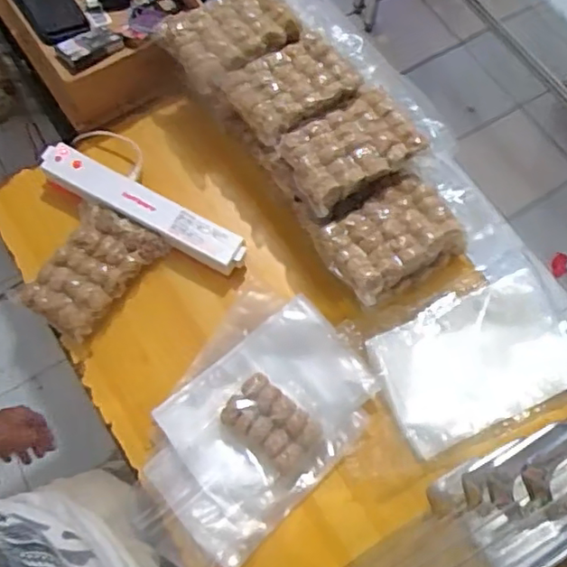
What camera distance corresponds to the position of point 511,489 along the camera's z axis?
0.52 m

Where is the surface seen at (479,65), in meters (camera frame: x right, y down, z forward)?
(0.644, -0.715, 1.992)

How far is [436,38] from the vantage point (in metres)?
2.02

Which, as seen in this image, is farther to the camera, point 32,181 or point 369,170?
point 32,181

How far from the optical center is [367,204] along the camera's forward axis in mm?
869

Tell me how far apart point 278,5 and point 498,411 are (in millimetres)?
681

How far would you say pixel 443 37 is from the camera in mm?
2026

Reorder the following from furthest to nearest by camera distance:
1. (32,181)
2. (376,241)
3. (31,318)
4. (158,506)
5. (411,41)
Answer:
(411,41), (31,318), (32,181), (376,241), (158,506)

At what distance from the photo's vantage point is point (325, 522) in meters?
0.82

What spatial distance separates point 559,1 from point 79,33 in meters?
1.88

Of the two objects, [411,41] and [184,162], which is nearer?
[184,162]

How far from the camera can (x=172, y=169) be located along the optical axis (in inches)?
40.13

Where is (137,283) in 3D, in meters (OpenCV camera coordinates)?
(-0.221, 0.001, 0.922)

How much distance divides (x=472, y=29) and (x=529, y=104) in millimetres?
350

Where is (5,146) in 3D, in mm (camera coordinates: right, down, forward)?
(-825, -407, 1805)

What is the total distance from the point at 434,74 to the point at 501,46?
0.782 feet

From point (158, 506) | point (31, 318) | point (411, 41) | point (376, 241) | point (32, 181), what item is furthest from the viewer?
point (411, 41)

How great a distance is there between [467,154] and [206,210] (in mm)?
1199

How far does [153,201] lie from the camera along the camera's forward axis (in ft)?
3.02

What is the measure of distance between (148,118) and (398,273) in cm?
52.0

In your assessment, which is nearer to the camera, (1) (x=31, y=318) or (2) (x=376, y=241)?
(2) (x=376, y=241)

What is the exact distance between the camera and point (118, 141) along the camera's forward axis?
3.315 feet

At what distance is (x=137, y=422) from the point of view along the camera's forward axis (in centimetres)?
84.8
